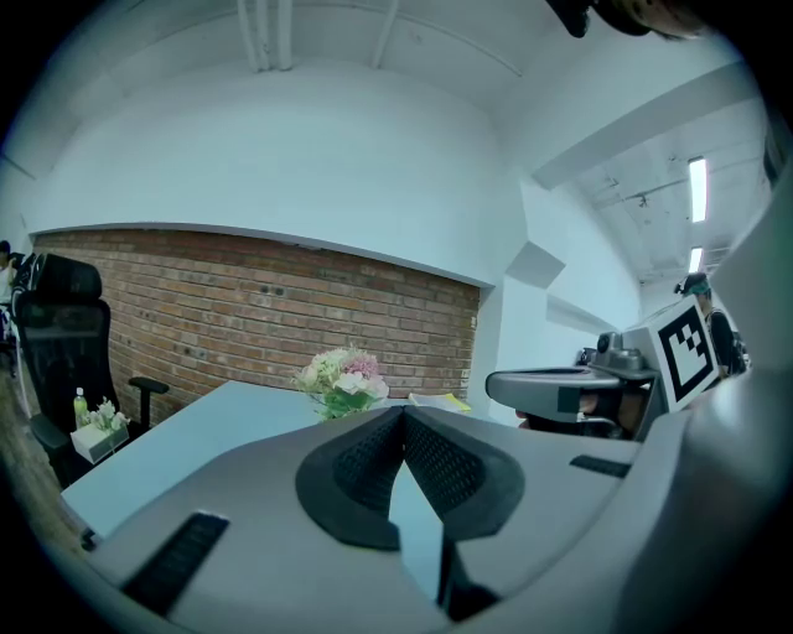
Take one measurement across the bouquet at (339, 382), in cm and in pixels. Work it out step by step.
Actual size ~ 13.3 cm
Edge pixels: (309, 396), (377, 367)
Size in the image = sqrt((377 - 309)**2 + (396 - 367)**2) = 74 px
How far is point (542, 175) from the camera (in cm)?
83.6
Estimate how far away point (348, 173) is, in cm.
73.8
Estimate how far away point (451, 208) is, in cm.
89.5
